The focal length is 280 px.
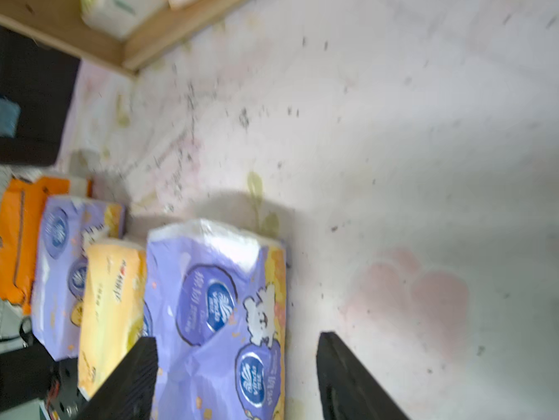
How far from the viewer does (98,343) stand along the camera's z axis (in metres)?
0.214

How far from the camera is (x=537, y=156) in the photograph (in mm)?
130

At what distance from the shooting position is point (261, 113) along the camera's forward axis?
201mm

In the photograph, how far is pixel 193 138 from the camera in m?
0.237

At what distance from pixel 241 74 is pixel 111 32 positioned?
0.529 feet

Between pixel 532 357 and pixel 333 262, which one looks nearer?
pixel 532 357

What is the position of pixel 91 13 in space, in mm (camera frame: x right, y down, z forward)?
(-173, -170, 224)

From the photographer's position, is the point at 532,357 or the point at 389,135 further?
the point at 389,135

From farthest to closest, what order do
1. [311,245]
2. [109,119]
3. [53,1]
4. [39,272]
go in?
[109,119], [39,272], [53,1], [311,245]

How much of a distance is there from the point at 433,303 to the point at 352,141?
0.085 m

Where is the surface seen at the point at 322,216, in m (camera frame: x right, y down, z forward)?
(0.024, 0.003, 0.176)

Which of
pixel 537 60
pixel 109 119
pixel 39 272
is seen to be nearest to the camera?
pixel 537 60

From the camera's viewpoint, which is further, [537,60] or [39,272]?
[39,272]

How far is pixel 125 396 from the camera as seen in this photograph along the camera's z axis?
0.068 meters

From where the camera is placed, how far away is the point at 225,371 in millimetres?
160

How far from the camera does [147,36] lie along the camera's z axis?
0.247 m

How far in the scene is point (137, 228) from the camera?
0.277 m

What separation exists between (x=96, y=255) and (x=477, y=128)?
28.1 cm

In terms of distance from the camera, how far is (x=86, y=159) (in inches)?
13.77

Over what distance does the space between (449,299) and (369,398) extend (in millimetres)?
89

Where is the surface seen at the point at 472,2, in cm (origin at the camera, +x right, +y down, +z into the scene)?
(8.9, -9.1, 14.1)

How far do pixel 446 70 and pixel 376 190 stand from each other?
62 millimetres

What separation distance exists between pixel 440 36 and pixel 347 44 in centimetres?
4.6
